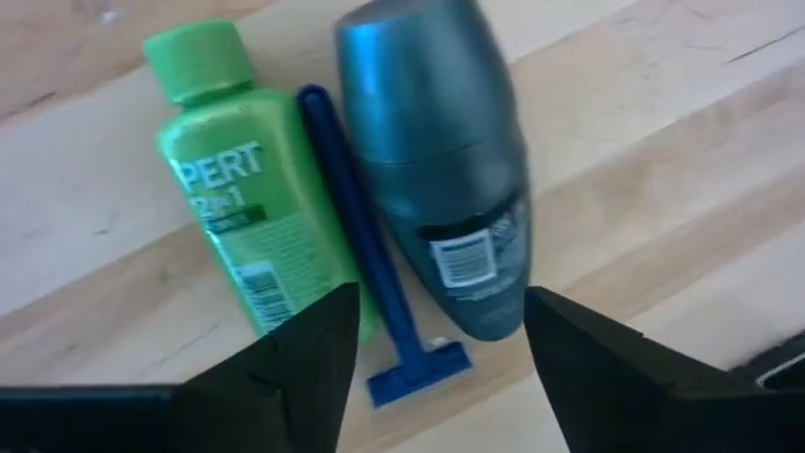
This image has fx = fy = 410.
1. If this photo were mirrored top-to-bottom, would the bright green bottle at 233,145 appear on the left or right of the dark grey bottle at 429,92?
left
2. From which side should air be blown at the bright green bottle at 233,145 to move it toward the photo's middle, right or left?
left
